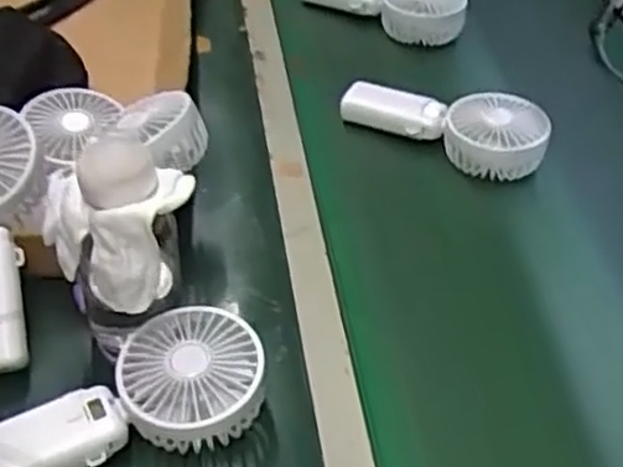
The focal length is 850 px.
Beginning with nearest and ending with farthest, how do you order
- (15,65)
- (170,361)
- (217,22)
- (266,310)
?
(170,361)
(266,310)
(15,65)
(217,22)

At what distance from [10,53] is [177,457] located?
40.1 cm

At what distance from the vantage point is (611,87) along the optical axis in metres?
0.883

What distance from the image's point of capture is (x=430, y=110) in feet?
2.458

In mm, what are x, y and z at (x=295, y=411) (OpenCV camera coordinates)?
(-10, 111, 531)

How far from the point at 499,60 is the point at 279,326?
468 mm

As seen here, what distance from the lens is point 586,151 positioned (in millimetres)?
889

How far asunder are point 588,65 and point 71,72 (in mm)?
525

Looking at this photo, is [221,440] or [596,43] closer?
[221,440]

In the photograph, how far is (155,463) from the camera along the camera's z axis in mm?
497

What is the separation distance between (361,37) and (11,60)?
39.0 centimetres

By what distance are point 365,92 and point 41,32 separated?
0.290 meters

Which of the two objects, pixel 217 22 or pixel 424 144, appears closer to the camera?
pixel 424 144

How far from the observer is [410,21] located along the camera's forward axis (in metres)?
0.881

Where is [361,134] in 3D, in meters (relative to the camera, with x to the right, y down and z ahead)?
(0.044, -0.088, 0.760)

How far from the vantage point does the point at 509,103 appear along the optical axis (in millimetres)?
749

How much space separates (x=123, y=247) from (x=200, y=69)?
374 mm

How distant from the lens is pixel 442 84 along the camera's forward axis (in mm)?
934

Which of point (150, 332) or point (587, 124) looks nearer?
point (150, 332)

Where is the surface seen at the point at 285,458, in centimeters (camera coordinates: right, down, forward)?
(-1.6, 13.4, 50.7)

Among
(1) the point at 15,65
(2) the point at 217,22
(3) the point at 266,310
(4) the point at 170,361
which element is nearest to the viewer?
(4) the point at 170,361

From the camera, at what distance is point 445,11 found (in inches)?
34.53

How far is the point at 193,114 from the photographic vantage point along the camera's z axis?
0.595 metres
